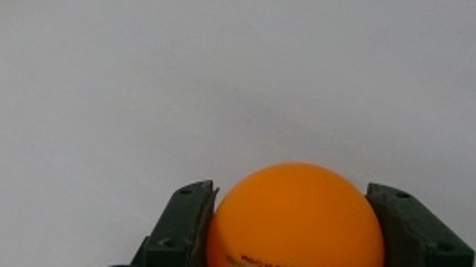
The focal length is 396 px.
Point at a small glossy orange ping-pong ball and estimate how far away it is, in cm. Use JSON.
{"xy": [295, 248], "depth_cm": 6.5}
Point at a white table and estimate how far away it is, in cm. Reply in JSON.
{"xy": [46, 102], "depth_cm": 15.0}
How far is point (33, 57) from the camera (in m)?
0.163
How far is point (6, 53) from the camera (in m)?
0.165
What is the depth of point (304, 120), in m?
0.136
